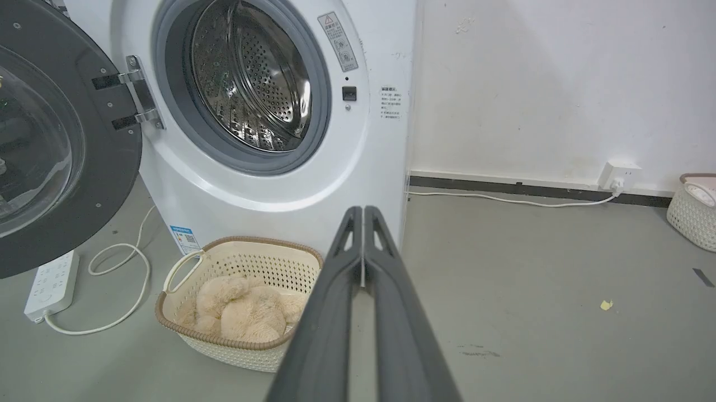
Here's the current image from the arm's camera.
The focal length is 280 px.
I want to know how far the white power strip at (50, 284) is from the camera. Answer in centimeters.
The white power strip at (50, 284) lies at roughly 72.1 centimetres from the camera.

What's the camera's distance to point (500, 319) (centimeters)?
The estimated depth of point (500, 319) from the camera is 62.8 centimetres.

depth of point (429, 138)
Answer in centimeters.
Seen from the camera, point (429, 138) lies at a depth of 100.0 centimetres.

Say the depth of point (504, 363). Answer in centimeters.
The estimated depth of point (504, 363) from the camera is 54.8 centimetres.

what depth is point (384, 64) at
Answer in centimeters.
Measured from the camera, point (384, 64) is 38.7 centimetres away.

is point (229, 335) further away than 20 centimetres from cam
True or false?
True.

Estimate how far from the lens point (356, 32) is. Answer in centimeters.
The depth at point (356, 32) is 38.0 centimetres.

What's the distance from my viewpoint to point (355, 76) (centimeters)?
The camera is separated from point (355, 76) by 42.3 centimetres.

